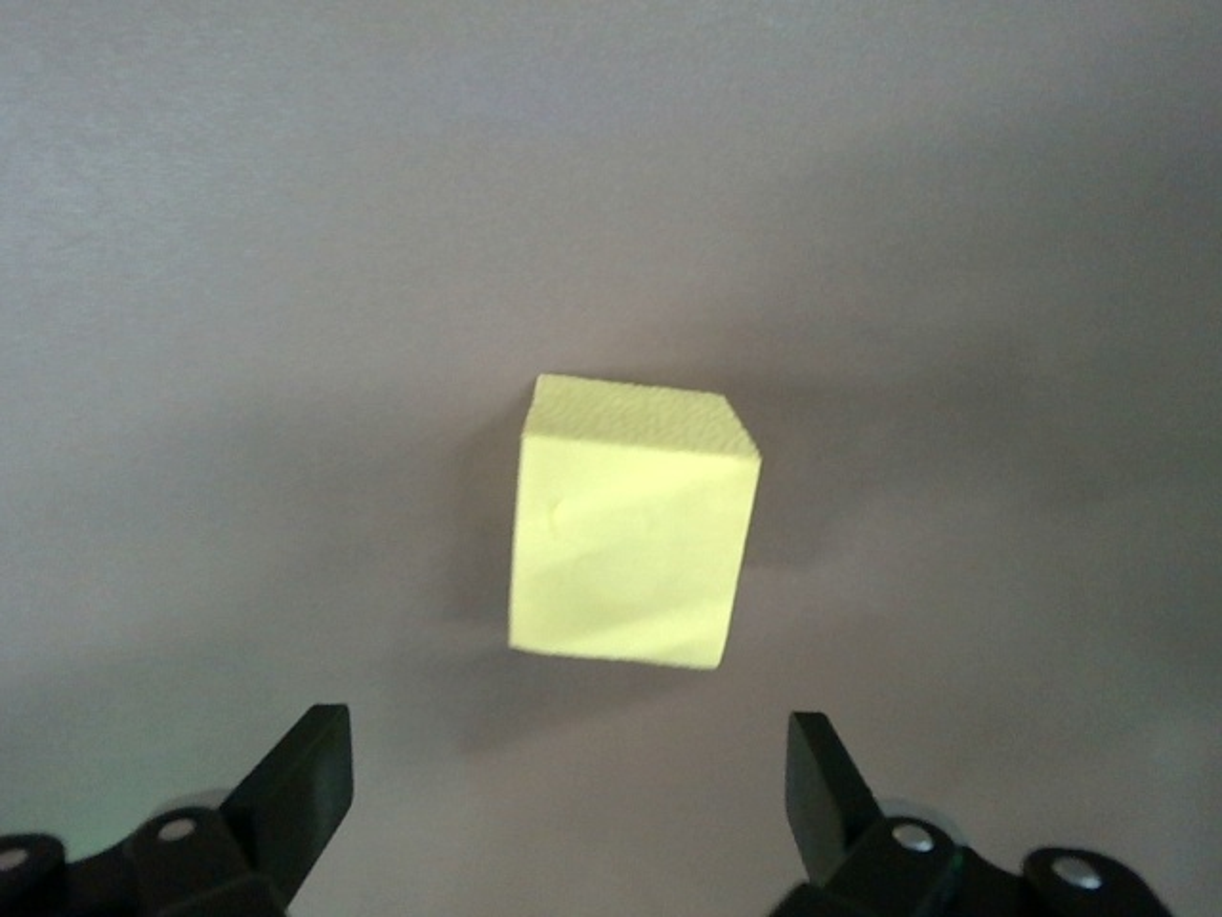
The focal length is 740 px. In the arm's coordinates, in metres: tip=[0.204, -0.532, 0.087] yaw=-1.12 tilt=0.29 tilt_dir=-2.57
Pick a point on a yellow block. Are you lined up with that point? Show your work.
Yellow block: at (631, 522)
Where the gripper would land: (573, 649)
Gap right in the image ≈ 0.016 m
Gap up in the image ≈ 0.037 m
Image right, in the arm's axes = (cos(yaw), sin(yaw)) = (cos(-1.12), sin(-1.12)) = (0.436, -0.900)
Image up, in the arm's axes = (-sin(yaw), cos(yaw)) = (0.900, 0.436)
Move = gap right * image right + gap up * image up = 0.016 * (0.436, -0.900) + 0.037 * (0.900, 0.436) = (0.040, 0.002) m
New position = tip + move = (0.204, -0.532) + (0.040, 0.002) = (0.244, -0.530) m
Distance to move = sqrt(0.040^2 + 0.002^2) = 0.040 m
Lined up (within 0.02 m)? 0.040 >= 0.02, so no
